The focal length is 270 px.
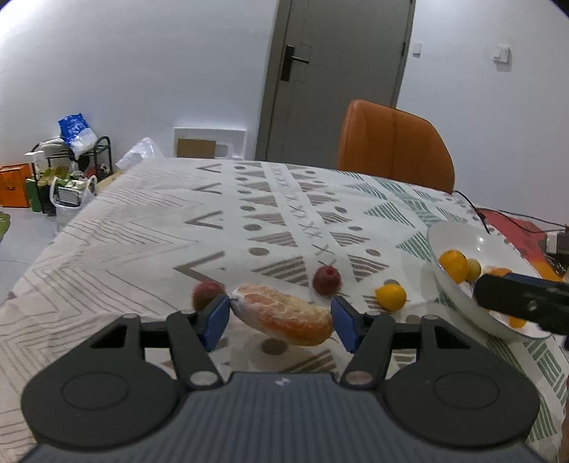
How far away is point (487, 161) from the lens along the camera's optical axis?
0.887 metres

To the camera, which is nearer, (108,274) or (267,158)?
(108,274)

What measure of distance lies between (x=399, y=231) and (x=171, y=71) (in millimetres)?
1621

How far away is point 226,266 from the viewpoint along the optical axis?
0.225 meters

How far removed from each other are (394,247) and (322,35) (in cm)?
160.4

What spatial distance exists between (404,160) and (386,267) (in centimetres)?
68.5

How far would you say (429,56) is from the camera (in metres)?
1.146

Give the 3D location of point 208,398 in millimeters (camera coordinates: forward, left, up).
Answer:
(51, 17, -37)

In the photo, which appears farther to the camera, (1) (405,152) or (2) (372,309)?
(1) (405,152)

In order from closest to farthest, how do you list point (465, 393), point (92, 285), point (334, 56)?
point (465, 393)
point (92, 285)
point (334, 56)

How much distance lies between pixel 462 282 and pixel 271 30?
5.405 ft

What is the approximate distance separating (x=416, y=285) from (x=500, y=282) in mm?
134

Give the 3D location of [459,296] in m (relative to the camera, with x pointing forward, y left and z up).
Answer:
(0.197, -0.161, -0.053)

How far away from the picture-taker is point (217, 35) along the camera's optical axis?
1.205 meters

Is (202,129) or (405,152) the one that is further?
(202,129)

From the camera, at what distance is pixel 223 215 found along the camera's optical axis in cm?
30.3

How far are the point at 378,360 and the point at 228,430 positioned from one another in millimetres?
46

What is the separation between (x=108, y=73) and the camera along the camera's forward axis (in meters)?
1.184

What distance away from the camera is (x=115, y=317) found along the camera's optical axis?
0.528 ft

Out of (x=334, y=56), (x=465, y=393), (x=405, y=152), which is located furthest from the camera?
(x=334, y=56)

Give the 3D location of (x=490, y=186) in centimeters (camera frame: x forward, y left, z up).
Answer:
(88.1, -92.0, 22.9)

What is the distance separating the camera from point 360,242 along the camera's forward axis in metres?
0.296

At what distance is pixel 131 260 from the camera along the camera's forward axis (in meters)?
0.212
